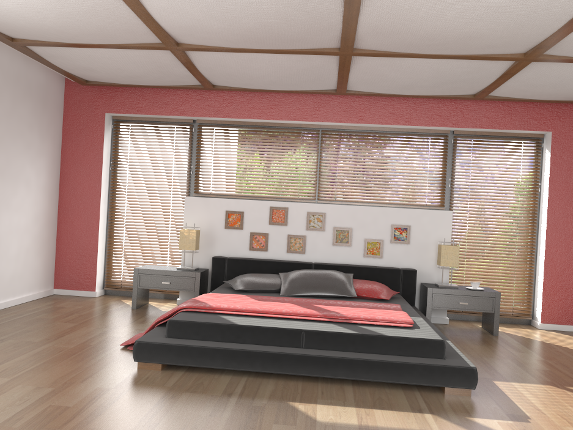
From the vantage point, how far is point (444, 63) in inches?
173

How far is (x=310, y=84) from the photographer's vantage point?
17.4ft

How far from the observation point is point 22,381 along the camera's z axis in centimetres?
315

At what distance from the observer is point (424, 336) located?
361 cm

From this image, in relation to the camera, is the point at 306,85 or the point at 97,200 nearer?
the point at 306,85

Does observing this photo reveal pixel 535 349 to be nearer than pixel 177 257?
Yes

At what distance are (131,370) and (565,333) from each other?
4439 millimetres

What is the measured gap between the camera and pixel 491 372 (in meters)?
3.97

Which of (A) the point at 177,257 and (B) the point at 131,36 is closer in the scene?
(B) the point at 131,36

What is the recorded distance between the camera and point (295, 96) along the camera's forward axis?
6.00m

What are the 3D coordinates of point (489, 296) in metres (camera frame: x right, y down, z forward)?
(1.98, 0.80, 5.31)

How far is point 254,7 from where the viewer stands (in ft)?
11.0

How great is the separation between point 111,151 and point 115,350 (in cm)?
307

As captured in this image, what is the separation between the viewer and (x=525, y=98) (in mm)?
5492

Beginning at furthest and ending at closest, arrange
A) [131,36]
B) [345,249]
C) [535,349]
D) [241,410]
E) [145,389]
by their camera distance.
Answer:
[345,249], [535,349], [131,36], [145,389], [241,410]

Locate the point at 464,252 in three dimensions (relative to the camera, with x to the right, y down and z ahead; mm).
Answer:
(1977, 422, 6054)

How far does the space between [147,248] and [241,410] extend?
3728 millimetres

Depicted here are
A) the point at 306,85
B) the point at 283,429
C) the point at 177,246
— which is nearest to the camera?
the point at 283,429

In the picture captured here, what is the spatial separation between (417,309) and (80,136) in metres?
4.17

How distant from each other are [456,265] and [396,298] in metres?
0.74

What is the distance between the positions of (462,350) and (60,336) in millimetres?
3305

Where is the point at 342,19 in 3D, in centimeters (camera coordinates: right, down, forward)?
(37, -129, 358)

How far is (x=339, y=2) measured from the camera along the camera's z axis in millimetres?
3307
